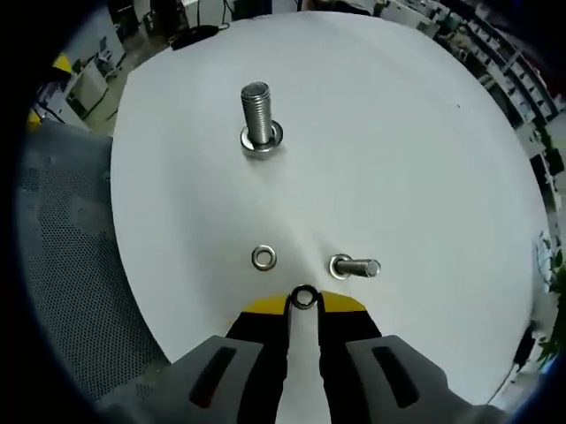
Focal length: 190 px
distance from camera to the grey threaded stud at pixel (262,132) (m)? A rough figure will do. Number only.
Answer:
0.13
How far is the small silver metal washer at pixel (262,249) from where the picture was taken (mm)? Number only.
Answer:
139
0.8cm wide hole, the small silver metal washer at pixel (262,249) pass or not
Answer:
No.
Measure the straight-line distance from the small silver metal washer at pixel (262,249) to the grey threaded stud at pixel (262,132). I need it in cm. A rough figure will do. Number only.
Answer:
9
